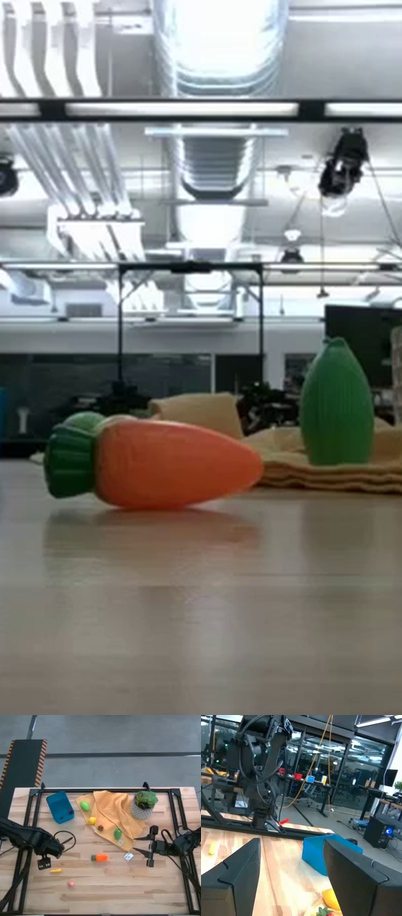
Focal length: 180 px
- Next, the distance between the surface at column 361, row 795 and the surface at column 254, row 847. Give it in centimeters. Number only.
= 549.0
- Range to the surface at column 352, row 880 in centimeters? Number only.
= 7.8
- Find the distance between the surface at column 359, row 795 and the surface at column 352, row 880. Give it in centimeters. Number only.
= 547.4
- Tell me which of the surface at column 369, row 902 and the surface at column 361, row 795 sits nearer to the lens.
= surface at column 369, row 902
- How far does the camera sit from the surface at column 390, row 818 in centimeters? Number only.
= 372.0
